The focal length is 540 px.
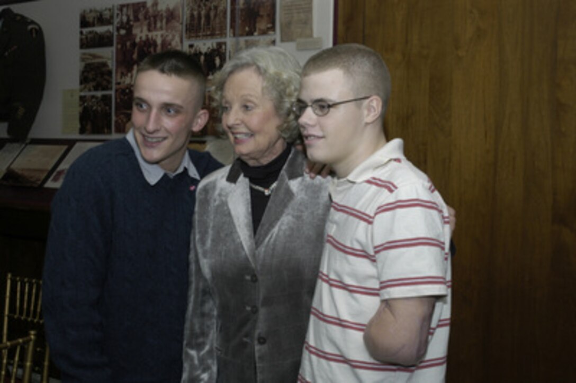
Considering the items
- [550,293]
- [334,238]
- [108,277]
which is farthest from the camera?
[550,293]

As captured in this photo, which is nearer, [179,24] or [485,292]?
[485,292]

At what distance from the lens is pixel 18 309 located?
115 inches

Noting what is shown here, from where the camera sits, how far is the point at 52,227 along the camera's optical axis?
1.53 metres

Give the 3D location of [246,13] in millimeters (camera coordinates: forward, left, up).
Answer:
(3273, 253, 1083)

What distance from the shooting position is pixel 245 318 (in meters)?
1.61

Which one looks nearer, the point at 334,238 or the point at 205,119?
the point at 334,238

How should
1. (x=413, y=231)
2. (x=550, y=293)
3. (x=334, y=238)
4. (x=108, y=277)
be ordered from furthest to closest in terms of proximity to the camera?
(x=550, y=293), (x=108, y=277), (x=334, y=238), (x=413, y=231)

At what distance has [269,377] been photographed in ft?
5.22

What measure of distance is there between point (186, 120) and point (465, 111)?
4.89ft

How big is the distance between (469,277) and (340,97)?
1632mm

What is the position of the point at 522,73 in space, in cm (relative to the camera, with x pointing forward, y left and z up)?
(248, -108, 55)

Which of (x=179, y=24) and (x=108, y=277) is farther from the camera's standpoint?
(x=179, y=24)

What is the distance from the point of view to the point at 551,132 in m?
2.43

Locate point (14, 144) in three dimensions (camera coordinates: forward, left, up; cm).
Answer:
(434, 221, 38)

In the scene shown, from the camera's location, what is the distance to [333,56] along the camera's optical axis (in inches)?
52.3

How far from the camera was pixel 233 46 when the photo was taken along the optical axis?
3.34 metres

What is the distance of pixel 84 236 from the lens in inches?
59.2

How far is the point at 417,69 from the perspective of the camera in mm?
2738

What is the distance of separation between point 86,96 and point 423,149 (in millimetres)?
2592

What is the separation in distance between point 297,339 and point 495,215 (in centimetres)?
137

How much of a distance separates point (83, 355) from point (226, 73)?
924 mm

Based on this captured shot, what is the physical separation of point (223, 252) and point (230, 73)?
554 mm
